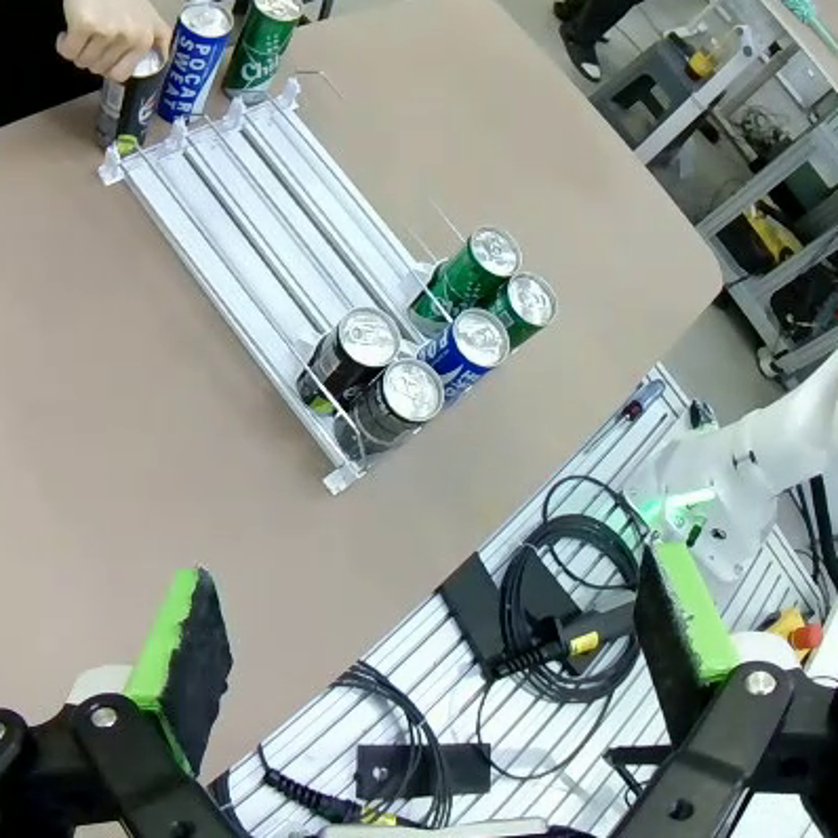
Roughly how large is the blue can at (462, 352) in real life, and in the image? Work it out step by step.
Real size ≈ 6.6 cm
Edge pixels: (439, 372), (501, 321)
Apparent size = √((501 - 439)² + (372 - 321)²) = 80 px
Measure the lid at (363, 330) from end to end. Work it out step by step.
Real size ≈ 4.9 cm
Edge pixels: (347, 315), (392, 359)
Apparent size = √((392 - 347)² + (359 - 315)²) = 63 px
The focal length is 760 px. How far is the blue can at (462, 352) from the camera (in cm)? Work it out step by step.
Depth = focal length × real size / apparent size = 760 × 6.6 / 80 = 62.7 cm
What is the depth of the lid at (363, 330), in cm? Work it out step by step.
Depth = focal length × real size / apparent size = 760 × 4.9 / 63 = 59.1 cm
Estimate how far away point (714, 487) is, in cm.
91.0
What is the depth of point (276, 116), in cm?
79.9
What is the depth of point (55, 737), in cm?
9.4
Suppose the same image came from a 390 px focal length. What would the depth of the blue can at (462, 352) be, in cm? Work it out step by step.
Depth = focal length × real size / apparent size = 390 × 6.6 / 80 = 32.2 cm
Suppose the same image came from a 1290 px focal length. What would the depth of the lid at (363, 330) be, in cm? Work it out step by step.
Depth = focal length × real size / apparent size = 1290 × 4.9 / 63 = 100.3 cm
